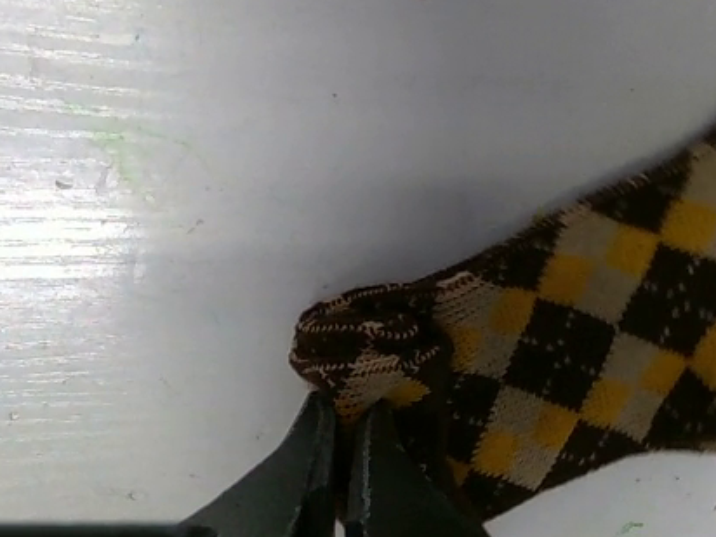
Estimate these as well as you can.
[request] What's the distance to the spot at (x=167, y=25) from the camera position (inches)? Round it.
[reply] 5 in
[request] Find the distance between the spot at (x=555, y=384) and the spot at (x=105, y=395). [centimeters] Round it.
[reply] 11 cm
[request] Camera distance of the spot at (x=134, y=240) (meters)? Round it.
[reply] 0.14 m
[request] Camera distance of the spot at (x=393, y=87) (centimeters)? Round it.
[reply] 14 cm
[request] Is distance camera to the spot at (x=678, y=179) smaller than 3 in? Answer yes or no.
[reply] no
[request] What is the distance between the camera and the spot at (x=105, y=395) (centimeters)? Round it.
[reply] 16 cm
